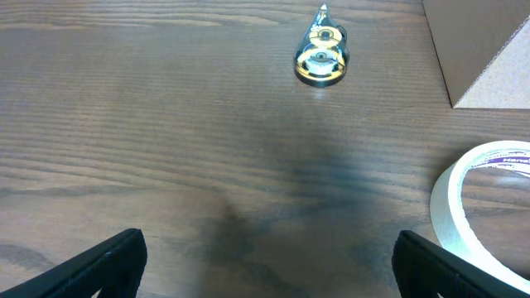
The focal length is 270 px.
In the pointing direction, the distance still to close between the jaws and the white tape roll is 78 millimeters.
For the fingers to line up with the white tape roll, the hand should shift 149 millimeters right.
